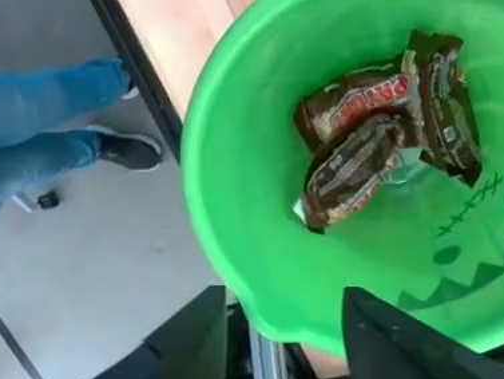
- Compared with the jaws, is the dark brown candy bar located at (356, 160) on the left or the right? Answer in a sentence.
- The lateral correction needed for the dark brown candy bar located at (356, 160) is to the right.
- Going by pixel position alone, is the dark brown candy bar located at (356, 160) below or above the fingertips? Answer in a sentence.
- In the photo, the dark brown candy bar located at (356, 160) is above the fingertips.
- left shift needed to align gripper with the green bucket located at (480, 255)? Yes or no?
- no
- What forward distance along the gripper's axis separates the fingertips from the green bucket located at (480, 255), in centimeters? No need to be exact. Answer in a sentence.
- The forward distance from the fingertips along the approach axis to the green bucket located at (480, 255) is 10 centimeters.
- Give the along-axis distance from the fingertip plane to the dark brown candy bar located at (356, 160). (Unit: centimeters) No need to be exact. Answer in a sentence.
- The approach-axis offset between the TCP and the dark brown candy bar located at (356, 160) is 17 centimeters.
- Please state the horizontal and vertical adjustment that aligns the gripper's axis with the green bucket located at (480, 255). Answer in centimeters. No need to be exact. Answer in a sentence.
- The in-plane displacement from the gripper axis to the green bucket located at (480, 255) amounts to 10 centimeters to the right and 3 centimeters down.
